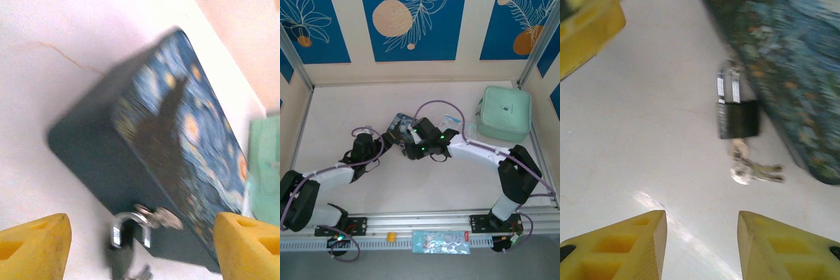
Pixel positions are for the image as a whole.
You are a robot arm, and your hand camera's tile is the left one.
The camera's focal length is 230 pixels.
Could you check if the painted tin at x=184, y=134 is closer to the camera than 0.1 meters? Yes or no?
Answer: no
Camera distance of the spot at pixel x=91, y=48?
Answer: 0.212 meters
